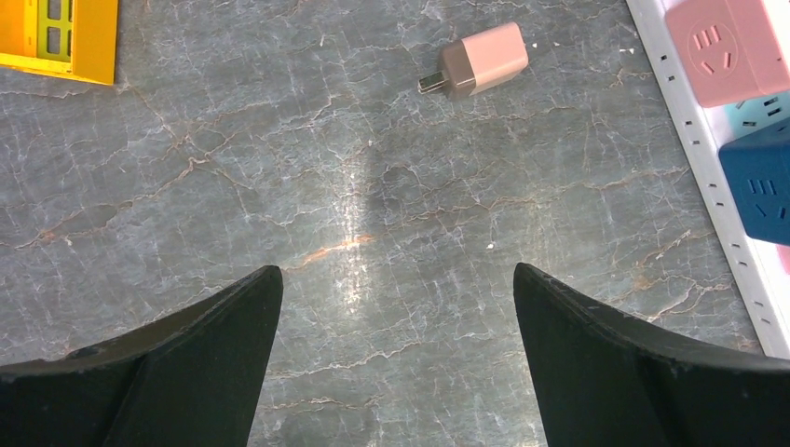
Given the gripper's current pointing direction, how far ahead of the fingertips is the pink cube near (730,33)? Answer: 10.2 cm
right of the claw: the small pink charger plug near (483,60)? Return a boolean. Answer: true
How far ahead of the fingertips, in the direction they point, is the small pink charger plug near (483,60)? Answer: 12.7 cm
Compute the distance along the gripper's forward axis from the finger tips to the white power strip. Answer: 10.6 cm
sideways offset the white power strip vs gripper Answer: right by 17.9 cm
Test item: indicate whether the pink cube near (730,33) is located left or right of the gripper. Answer: right
